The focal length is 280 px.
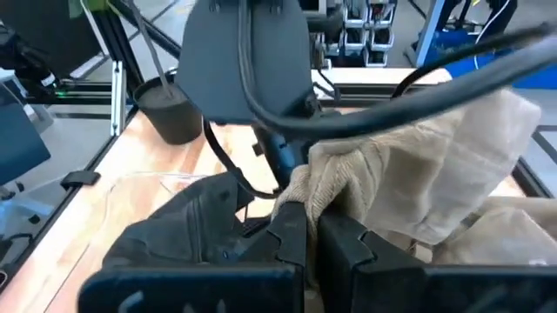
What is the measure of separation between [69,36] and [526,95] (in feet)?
13.216

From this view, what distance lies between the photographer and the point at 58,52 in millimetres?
2424

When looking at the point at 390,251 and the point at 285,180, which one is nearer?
the point at 390,251

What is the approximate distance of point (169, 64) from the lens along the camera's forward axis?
58.3 cm

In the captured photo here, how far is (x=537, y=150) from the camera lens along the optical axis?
5.964ft

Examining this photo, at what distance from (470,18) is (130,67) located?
2995 mm

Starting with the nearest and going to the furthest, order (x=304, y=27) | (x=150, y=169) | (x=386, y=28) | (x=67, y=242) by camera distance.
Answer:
(x=304, y=27), (x=67, y=242), (x=150, y=169), (x=386, y=28)

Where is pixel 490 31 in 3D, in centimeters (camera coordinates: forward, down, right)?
(241.1, -109.8, 179.9)

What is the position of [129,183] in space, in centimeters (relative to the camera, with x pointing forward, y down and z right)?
(47.8, 4.3, -26.1)

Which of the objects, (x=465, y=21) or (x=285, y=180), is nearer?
(x=285, y=180)

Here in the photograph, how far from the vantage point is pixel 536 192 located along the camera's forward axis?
425 mm

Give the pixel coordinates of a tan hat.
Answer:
[452,165]

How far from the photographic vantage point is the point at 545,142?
1880 millimetres

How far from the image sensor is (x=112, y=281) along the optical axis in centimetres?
3.5

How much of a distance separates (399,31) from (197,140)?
3.373 metres

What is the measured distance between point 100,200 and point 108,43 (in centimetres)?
31.6

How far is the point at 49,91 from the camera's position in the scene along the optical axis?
648mm

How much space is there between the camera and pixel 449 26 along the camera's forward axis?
2550 millimetres
